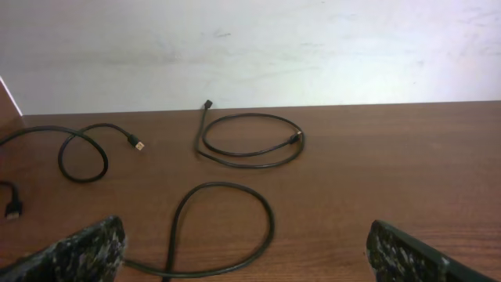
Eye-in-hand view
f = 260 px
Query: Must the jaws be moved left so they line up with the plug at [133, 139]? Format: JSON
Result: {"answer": true}
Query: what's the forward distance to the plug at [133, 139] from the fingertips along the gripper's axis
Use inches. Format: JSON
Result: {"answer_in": 13.7}
